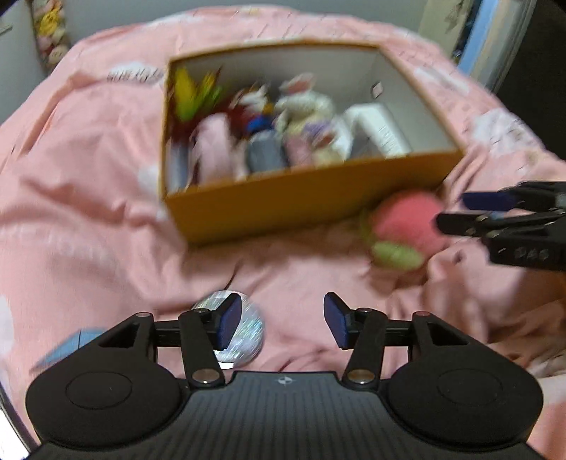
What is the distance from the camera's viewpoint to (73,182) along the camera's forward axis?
17.4 centimetres

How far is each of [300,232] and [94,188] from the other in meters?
0.217

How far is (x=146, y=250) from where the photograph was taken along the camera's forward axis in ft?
0.751

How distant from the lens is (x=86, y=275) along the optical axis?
0.148m

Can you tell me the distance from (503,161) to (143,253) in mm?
435

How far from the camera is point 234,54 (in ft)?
0.887

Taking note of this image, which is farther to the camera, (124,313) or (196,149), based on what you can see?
(196,149)

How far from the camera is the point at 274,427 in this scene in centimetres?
4.5

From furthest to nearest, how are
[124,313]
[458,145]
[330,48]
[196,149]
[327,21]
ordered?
1. [327,21]
2. [330,48]
3. [458,145]
4. [196,149]
5. [124,313]

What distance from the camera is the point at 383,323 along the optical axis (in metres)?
0.089

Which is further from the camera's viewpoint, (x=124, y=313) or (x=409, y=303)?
(x=409, y=303)

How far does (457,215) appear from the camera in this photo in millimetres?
155

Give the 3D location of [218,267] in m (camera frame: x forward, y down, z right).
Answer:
(0.245, 0.028, -0.062)

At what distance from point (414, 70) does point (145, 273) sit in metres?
0.867

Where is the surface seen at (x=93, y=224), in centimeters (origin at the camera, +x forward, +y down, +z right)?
(19.6, -1.2, -17.4)

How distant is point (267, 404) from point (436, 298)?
0.225 m

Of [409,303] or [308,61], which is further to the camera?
[308,61]

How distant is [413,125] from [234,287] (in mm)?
296

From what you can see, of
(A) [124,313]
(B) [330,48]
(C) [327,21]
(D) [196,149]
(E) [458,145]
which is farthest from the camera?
(C) [327,21]

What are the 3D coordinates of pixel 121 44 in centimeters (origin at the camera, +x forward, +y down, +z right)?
(37.7, -42.4, -35.7)

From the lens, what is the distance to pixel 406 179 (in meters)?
0.246

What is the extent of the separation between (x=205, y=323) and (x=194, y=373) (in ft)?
0.114

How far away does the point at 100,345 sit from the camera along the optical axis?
2.58 inches
